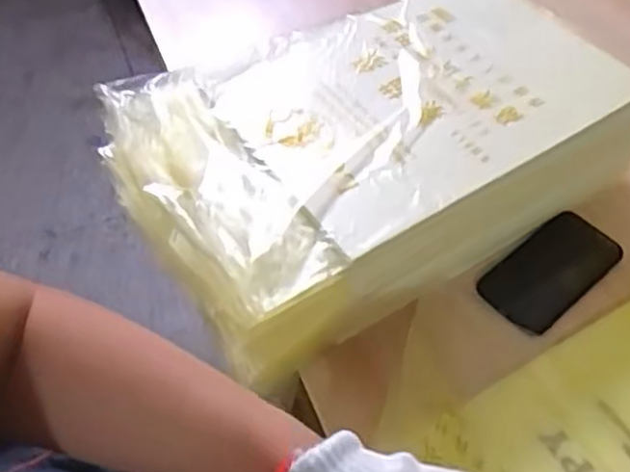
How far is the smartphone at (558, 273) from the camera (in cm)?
71.1
